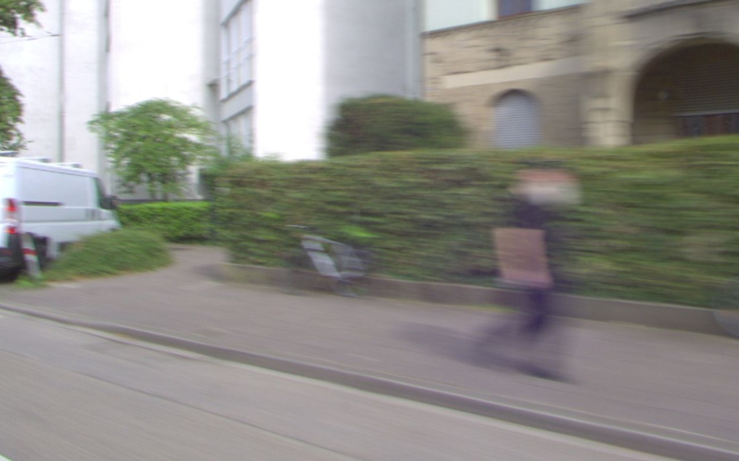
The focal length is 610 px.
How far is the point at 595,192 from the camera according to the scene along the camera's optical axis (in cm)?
653

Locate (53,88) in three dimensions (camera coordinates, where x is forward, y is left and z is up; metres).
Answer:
(35.21, 17.32, 7.63)

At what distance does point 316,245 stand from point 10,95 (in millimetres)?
16644

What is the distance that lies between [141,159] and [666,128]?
16.1m

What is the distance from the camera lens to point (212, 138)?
77.8 ft

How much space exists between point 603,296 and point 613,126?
4.76 meters

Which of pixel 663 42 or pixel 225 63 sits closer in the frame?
pixel 663 42

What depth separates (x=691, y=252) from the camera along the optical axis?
5.92 meters

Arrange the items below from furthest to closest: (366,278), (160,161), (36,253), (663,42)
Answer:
(160,161) > (36,253) > (663,42) > (366,278)

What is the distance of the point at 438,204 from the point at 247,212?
3814 millimetres

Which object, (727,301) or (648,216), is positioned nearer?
(727,301)

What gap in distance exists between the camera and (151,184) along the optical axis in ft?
82.6

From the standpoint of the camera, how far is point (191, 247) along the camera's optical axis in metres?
18.2

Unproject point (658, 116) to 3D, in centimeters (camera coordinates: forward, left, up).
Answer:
(1101, -554, 210)

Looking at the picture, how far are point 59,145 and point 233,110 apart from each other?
17.5 m

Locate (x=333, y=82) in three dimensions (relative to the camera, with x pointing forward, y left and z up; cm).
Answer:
(2041, 117, 480)

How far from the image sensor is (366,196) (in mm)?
8703

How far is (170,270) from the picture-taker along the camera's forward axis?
1290 cm

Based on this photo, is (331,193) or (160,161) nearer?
(331,193)

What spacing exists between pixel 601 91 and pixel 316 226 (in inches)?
215

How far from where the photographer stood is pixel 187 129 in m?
21.6

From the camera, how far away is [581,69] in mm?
12452

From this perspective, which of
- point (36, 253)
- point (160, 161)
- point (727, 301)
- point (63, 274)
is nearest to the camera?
point (727, 301)
